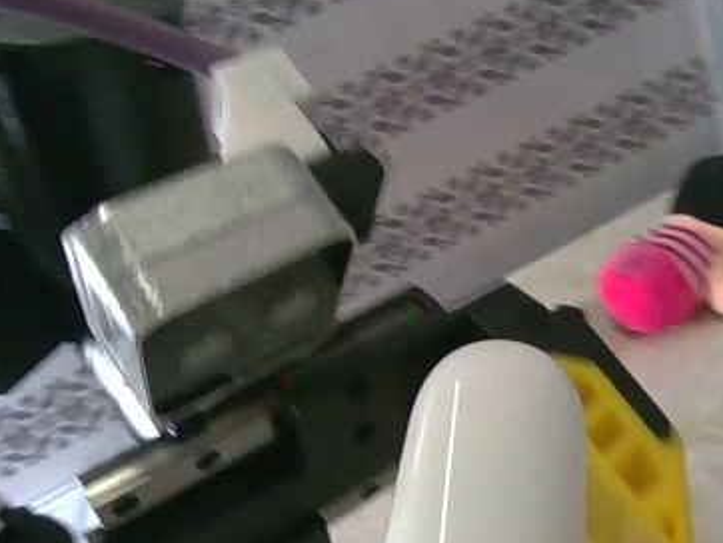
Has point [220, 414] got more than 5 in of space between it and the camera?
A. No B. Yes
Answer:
B
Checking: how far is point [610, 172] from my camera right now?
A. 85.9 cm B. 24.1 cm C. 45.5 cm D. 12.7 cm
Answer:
A
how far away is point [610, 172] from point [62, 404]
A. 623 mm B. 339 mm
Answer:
A
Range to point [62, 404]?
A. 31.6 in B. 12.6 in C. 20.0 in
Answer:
A
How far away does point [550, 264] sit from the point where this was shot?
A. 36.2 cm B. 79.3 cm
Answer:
B
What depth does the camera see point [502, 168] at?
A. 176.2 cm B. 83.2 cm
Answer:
B
